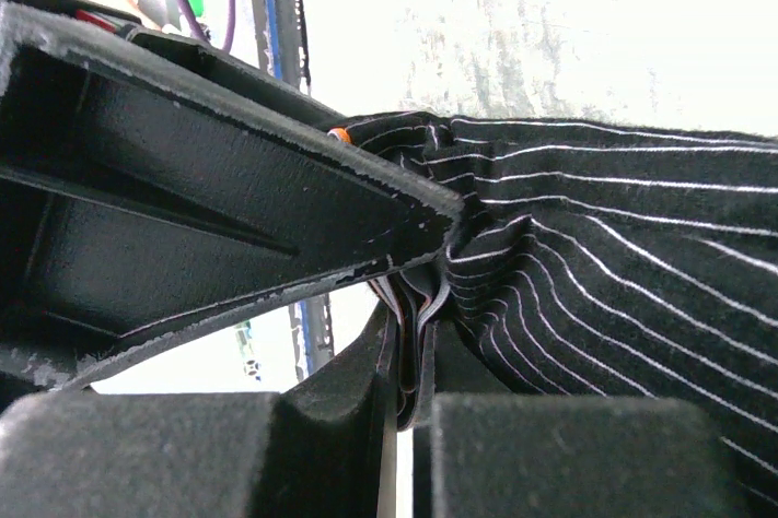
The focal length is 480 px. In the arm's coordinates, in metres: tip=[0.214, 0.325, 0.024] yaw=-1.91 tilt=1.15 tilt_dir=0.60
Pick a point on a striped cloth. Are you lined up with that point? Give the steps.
Striped cloth: pixel (666, 261)
Spot straight below the gripper: (417, 313)
Gap right in the image ≈ 0.074 m
Gap up in the image ≈ 0.037 m
Image right, in the arm's axes = (cos(yaw), sin(yaw)) = (cos(-1.91), sin(-1.91)) = (-0.333, -0.943)
Image up, in the arm's axes = (-sin(yaw), cos(yaw)) = (0.943, -0.333)
Move = gap right × image right + gap up × image up = 0.074 × (-0.333, -0.943) + 0.037 × (0.943, -0.333) = (0.010, -0.082) m
Goal = tip + move = (0.214, 0.325) + (0.010, -0.082) = (0.224, 0.243) m
Distance to move = √(0.010² + (-0.082)²) = 0.083 m
Lined up (within 0.02 m)? 0.083 ≥ 0.02, so no
